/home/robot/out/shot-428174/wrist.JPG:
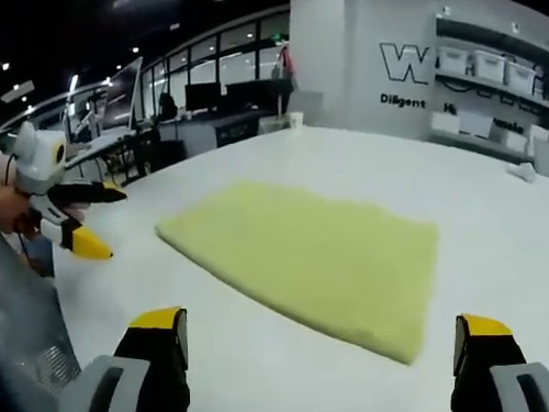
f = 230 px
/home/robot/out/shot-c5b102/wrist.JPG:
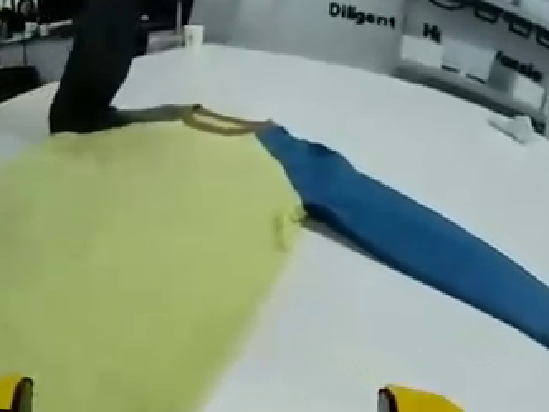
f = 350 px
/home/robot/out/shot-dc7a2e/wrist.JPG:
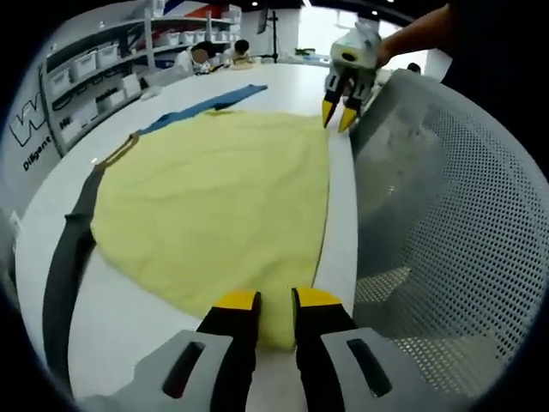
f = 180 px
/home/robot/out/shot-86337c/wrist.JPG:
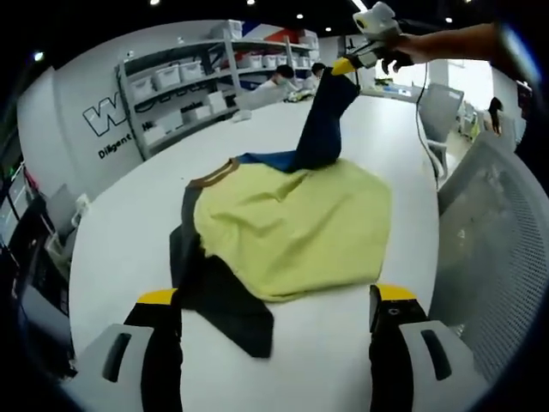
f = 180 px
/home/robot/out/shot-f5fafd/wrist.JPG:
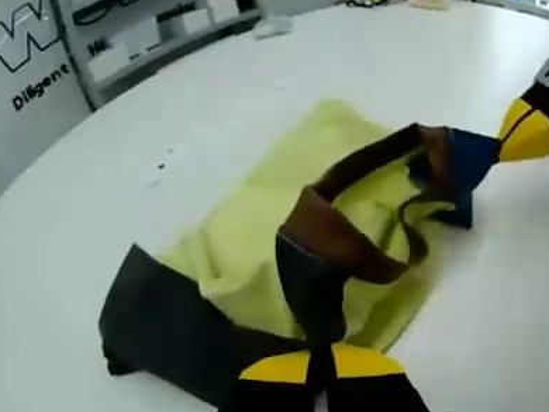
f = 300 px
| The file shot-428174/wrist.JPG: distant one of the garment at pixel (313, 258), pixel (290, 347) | the garment at pixel (313, 258) |
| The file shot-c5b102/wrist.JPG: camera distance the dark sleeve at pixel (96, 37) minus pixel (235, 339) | 14.5 cm |
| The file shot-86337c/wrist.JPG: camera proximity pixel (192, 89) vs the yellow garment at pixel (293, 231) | the yellow garment at pixel (293, 231) |
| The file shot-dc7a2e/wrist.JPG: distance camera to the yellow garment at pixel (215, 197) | 18.8 cm |
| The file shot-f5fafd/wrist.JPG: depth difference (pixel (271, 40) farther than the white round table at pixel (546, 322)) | 66.7 cm |
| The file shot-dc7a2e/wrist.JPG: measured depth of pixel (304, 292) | 10.2 cm |
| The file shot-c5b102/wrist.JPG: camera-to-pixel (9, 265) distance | 21.6 cm |
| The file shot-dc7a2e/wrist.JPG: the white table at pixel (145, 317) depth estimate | 9.9 cm |
